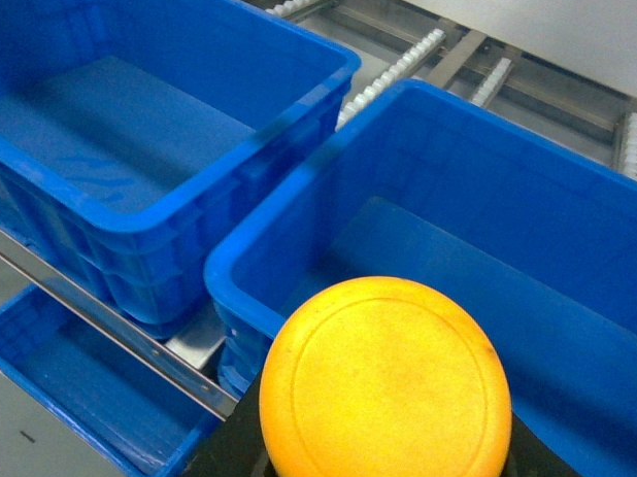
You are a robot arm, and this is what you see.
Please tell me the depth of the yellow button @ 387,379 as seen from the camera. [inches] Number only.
2.6
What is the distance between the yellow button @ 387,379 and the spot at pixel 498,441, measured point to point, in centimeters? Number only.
1.9
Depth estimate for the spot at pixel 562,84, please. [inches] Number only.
36.0
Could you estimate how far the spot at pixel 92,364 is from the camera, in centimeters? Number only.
83.5
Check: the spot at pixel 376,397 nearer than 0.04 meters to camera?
No
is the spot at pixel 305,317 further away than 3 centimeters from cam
Yes
